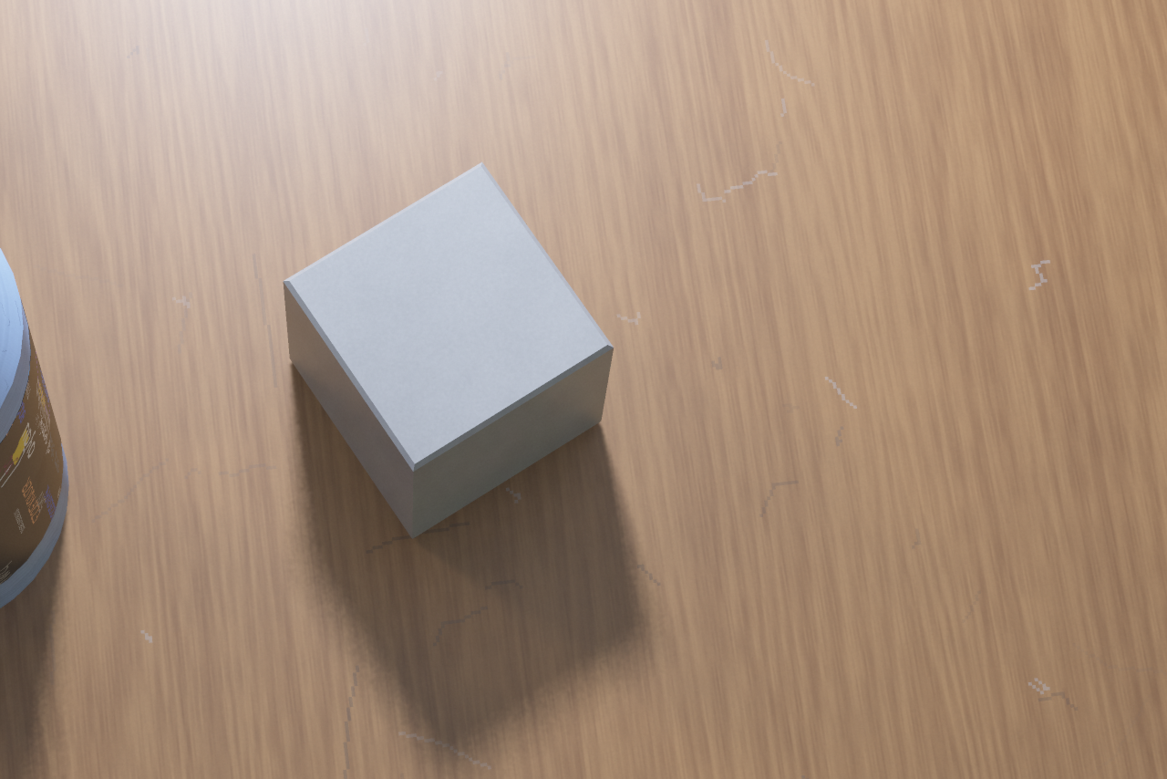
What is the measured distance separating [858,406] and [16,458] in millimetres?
196

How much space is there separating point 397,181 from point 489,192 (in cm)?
5.9

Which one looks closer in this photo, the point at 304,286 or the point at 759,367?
the point at 304,286

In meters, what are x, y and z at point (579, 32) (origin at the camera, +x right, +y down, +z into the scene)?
(-0.001, -0.083, 0.818)

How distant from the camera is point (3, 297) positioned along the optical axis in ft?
2.223

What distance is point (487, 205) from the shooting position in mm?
748

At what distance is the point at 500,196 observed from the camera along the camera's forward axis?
0.749 metres

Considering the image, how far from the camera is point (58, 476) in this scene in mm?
753

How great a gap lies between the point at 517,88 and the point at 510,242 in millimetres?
77

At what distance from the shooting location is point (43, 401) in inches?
28.28

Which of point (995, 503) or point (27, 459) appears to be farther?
point (995, 503)

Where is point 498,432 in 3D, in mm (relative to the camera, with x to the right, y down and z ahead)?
(-18, 9, 742)

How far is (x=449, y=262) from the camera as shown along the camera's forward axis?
743 millimetres

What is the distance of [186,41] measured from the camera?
0.812 m

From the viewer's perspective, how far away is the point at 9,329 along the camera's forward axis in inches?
26.64

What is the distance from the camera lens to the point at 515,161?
2.645ft

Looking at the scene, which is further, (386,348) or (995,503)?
(995,503)

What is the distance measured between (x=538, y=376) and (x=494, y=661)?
70 mm

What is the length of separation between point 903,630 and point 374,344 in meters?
0.136

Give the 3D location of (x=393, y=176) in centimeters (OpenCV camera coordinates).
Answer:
(-4.4, -4.9, 80.4)

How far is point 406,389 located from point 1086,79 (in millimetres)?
192
